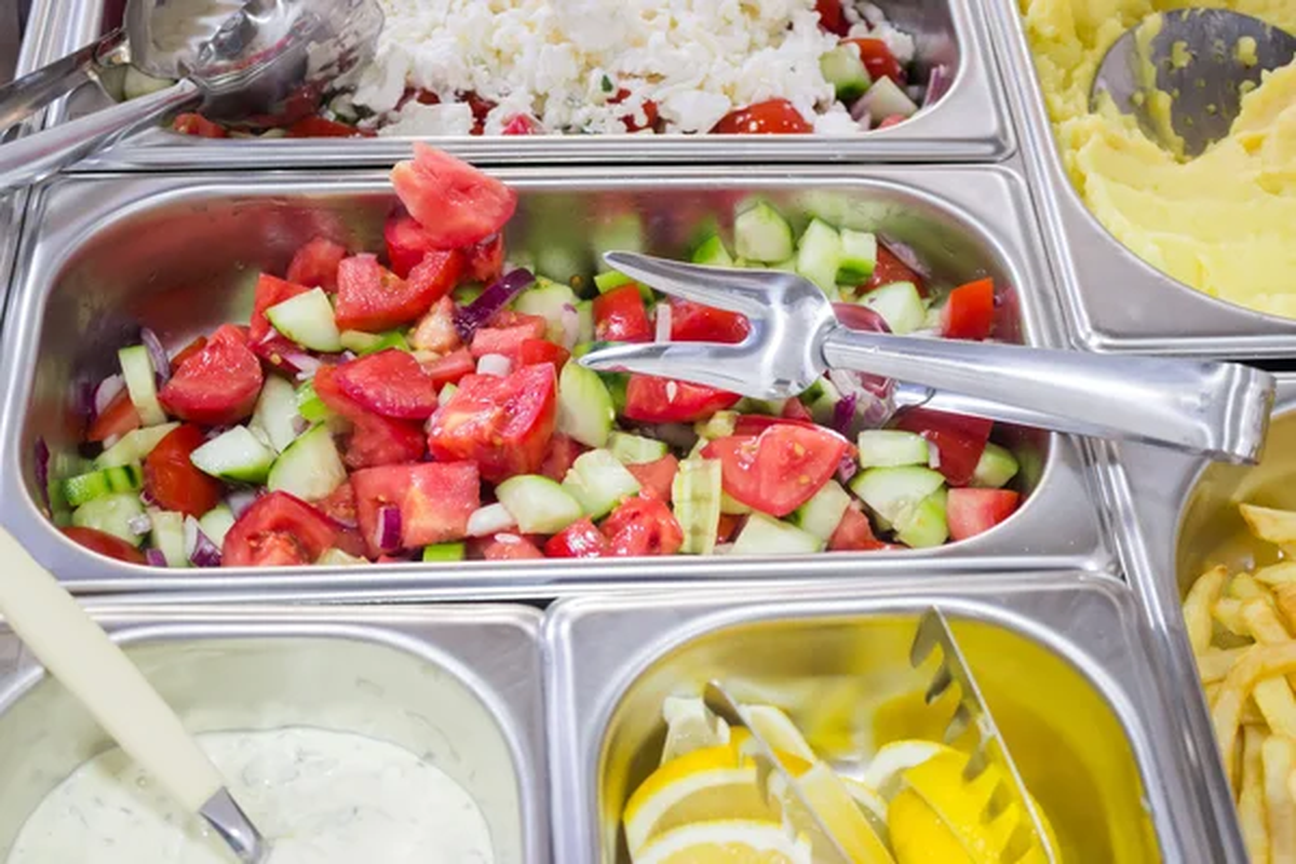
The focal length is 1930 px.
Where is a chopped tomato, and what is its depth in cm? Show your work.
Pixel: (778, 465)
Edge pixels: (722, 474), (845, 452)
Apparent span = sqrt((845 - 722)^2 + (474 - 452)^2) = 125 px
True span ≈ 3.8 cm
Depth = focal length * true span / apparent span = 1930 * 3.8 / 125 = 58.7 cm
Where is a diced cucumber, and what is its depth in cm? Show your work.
Pixel: (696, 504)
Edge pixels: (696, 461), (698, 554)
Apparent span = sqrt((698 - 696)^2 + (554 - 461)^2) = 93 px
True span ≈ 2.8 cm
Depth = focal length * true span / apparent span = 1930 * 2.8 / 93 = 58.1 cm
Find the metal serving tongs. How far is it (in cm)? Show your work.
Pixel: (951, 370)
Edge pixels: (588, 357), (1262, 422)
Apparent span = sqrt((1262 - 588)^2 + (422 - 357)^2) = 677 px
True span ≈ 19.0 cm
Depth = focal length * true span / apparent span = 1930 * 19.0 / 677 = 54.2 cm
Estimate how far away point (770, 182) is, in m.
0.641
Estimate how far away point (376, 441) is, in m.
0.598
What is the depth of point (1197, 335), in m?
0.605
